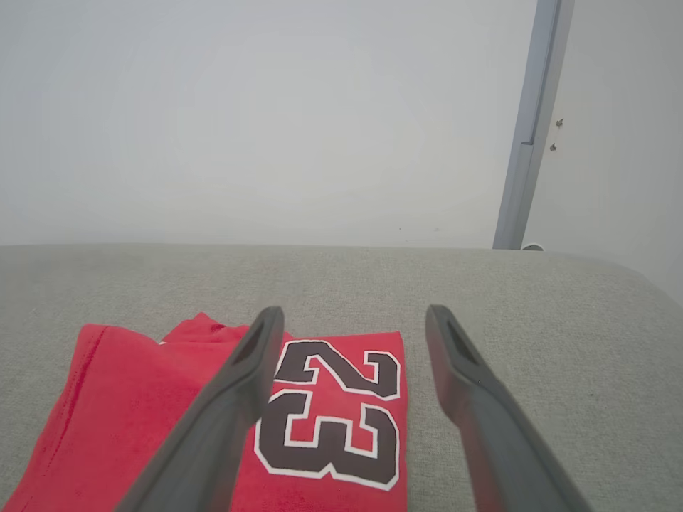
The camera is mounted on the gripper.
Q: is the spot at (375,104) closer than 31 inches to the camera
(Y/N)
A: Y
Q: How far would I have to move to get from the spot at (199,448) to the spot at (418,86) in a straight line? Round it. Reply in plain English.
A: Between the spot at (199,448) and the spot at (418,86), the distance is 23 inches.
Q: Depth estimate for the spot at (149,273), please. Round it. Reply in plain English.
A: The distance between the lens and the spot at (149,273) is 18 inches.
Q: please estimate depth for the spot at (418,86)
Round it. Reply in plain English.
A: The photo places the spot at (418,86) at a depth of 21 inches.
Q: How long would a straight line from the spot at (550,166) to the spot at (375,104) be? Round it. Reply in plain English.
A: A straight line from the spot at (550,166) to the spot at (375,104) would be 13 inches long.
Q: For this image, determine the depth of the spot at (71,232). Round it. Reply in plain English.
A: The photo places the spot at (71,232) at a depth of 29 inches.
